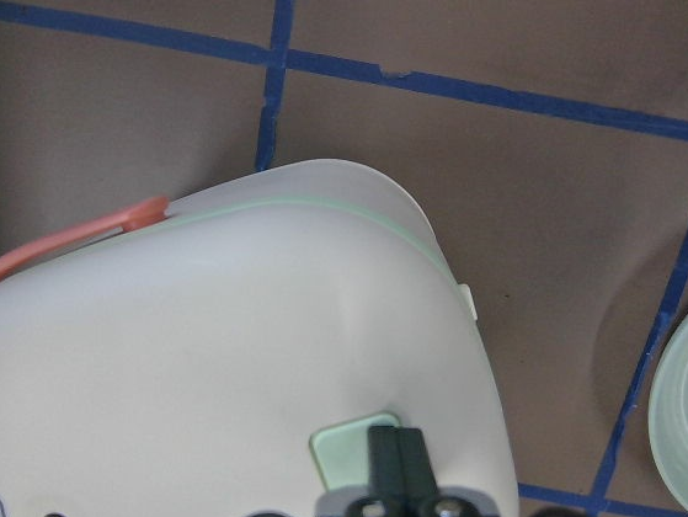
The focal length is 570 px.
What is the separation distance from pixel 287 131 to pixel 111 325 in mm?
184

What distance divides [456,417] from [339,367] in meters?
0.04

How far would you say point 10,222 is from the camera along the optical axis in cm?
34.3

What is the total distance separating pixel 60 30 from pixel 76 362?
22.7cm

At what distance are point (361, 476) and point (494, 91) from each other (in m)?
0.22

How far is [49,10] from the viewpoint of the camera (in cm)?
30.3

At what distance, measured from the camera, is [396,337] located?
15.1cm

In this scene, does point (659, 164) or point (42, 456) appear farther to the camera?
point (659, 164)

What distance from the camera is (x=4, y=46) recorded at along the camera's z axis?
311mm

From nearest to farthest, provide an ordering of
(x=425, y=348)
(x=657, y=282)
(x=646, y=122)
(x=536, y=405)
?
(x=425, y=348), (x=646, y=122), (x=657, y=282), (x=536, y=405)

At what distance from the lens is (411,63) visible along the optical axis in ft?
0.97

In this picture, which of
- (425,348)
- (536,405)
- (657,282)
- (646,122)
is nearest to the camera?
(425,348)

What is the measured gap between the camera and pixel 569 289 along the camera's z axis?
0.33 meters

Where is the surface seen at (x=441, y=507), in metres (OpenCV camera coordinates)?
(0.019, 0.050, 0.113)

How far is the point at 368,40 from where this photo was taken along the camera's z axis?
294 mm

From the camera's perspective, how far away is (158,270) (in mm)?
156

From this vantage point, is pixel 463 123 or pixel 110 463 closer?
pixel 110 463

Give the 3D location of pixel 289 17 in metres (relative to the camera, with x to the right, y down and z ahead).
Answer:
(-0.028, -0.125, 0.294)

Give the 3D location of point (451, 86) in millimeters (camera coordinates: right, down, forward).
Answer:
(57, -91, 298)

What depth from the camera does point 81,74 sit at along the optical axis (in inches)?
12.28

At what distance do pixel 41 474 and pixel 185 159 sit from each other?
0.20 metres

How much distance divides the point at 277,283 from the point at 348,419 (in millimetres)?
41

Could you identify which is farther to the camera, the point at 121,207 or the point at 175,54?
the point at 121,207
